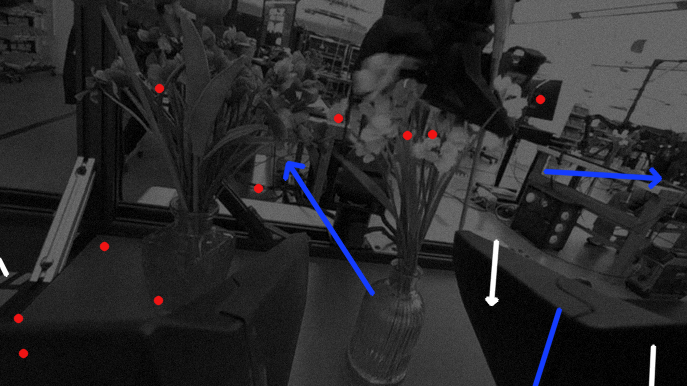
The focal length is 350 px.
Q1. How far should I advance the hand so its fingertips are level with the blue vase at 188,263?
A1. ~18.5 centimeters

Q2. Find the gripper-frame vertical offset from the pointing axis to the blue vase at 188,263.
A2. down: 12.2 centimeters

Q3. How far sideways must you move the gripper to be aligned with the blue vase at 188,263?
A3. left: 15.6 centimeters

